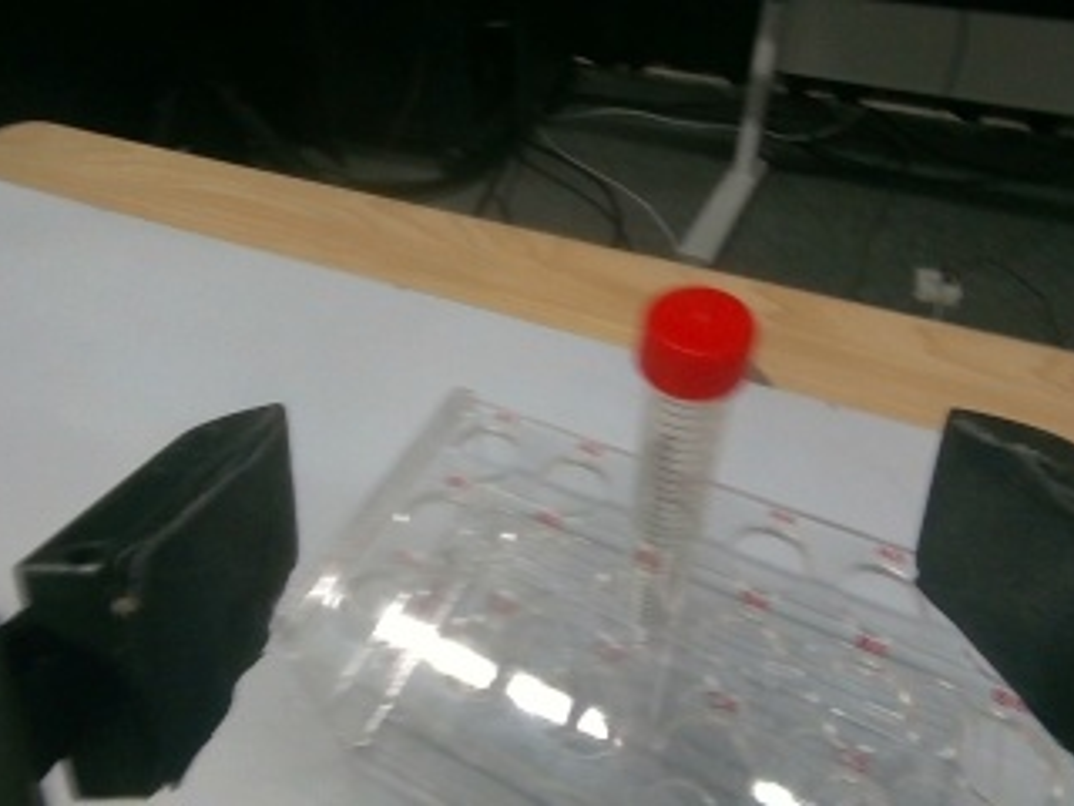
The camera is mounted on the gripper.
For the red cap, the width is 0.019 metres.
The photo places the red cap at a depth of 0.128 metres.
